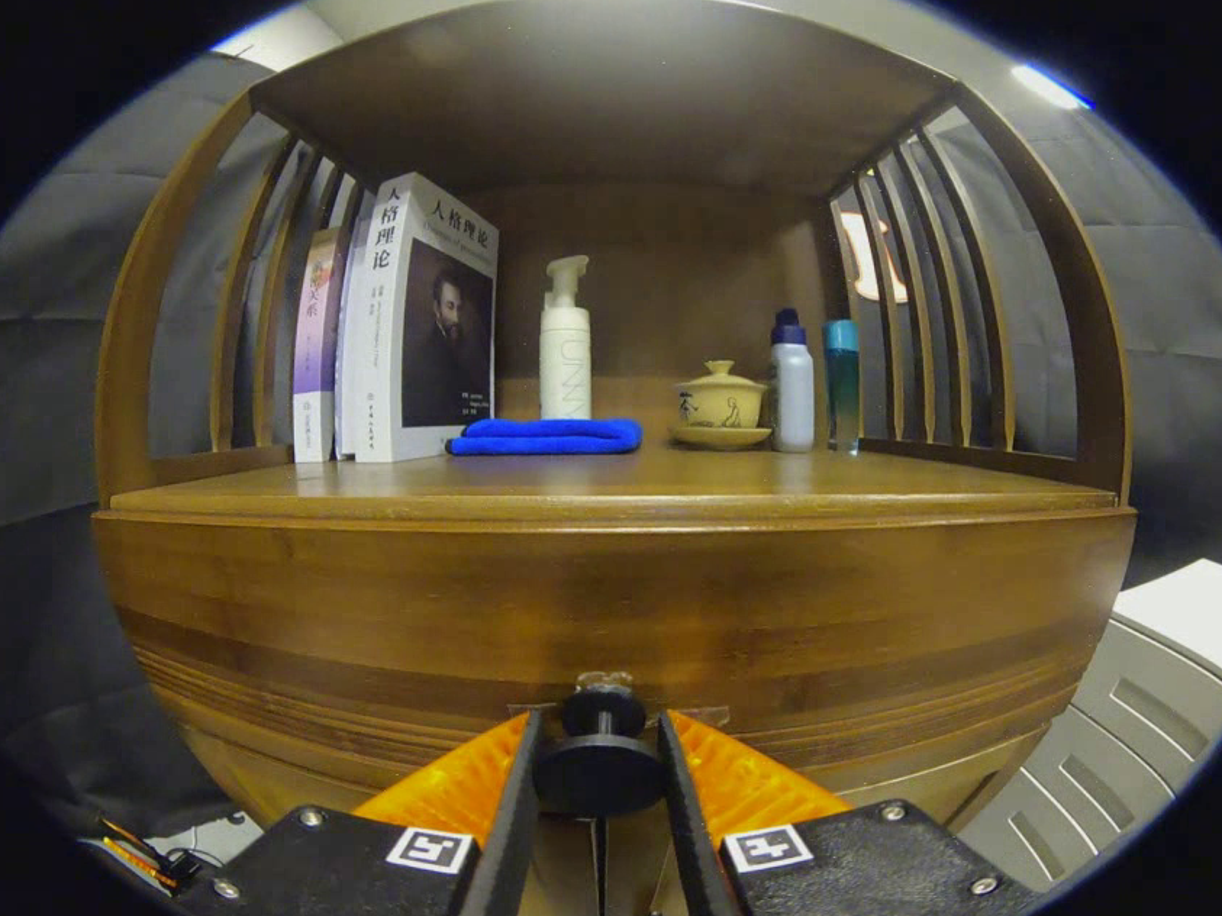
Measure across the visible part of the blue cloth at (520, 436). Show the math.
True size ~ 13.7 cm
Edges: (454, 438), (641, 434)
Size in the image = sqrt((641 - 454)**2 + (438 - 434)**2) = 187 px
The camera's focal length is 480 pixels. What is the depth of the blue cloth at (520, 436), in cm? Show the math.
Depth = focal length * true size / size in the image = 480 * 13.7 / 187 = 35.2 cm
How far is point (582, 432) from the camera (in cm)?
33.0
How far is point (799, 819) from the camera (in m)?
0.070
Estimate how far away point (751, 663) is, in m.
0.146
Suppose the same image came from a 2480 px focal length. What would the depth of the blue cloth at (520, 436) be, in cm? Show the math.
Depth = focal length * true size / size in the image = 2480 * 13.7 / 187 = 181.7 cm
